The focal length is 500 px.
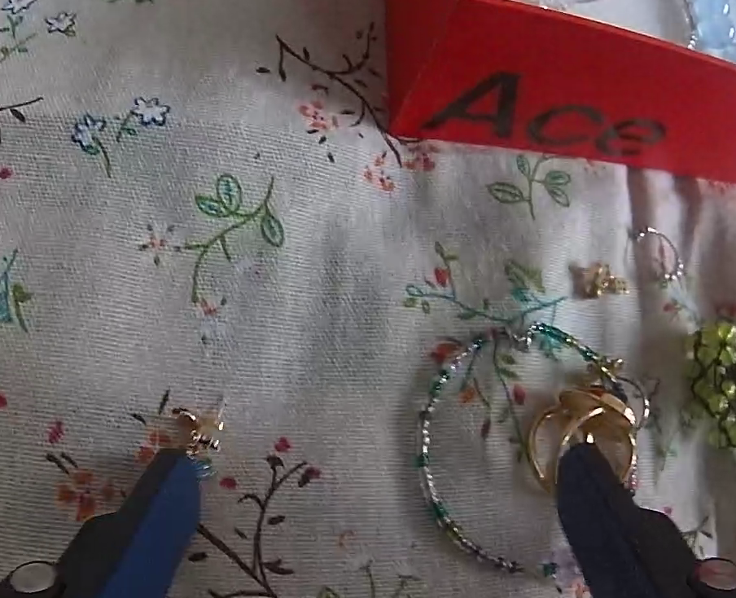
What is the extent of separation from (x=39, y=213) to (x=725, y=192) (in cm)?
21.1

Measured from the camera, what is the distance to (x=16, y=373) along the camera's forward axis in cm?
10.9

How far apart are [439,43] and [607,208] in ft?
0.26

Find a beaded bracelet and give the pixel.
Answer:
[462,457]

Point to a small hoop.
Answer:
(654, 252)

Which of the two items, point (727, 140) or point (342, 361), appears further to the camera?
point (727, 140)

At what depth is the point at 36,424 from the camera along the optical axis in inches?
4.24

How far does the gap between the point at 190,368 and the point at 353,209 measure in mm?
55

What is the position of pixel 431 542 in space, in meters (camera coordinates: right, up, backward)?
(0.014, -0.054, -0.125)

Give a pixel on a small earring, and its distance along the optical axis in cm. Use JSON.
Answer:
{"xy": [202, 428], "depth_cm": 12.1}

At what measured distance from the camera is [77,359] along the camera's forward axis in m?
0.12

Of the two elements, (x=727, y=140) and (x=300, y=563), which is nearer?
(x=300, y=563)

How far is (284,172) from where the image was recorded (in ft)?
0.46

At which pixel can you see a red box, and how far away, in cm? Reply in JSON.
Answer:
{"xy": [625, 121], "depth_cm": 15.0}

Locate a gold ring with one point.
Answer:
(585, 433)

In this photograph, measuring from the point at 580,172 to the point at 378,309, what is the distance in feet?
0.26

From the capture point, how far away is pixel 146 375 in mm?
120

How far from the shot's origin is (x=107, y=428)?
0.11 metres

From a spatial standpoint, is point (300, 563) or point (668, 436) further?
point (668, 436)

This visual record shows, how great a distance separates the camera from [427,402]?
13.6 centimetres

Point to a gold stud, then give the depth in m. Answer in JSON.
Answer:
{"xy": [597, 279], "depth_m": 0.160}

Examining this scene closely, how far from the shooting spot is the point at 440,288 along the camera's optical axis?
0.15 meters

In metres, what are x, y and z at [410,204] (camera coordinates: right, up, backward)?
(0.011, 0.024, -0.151)
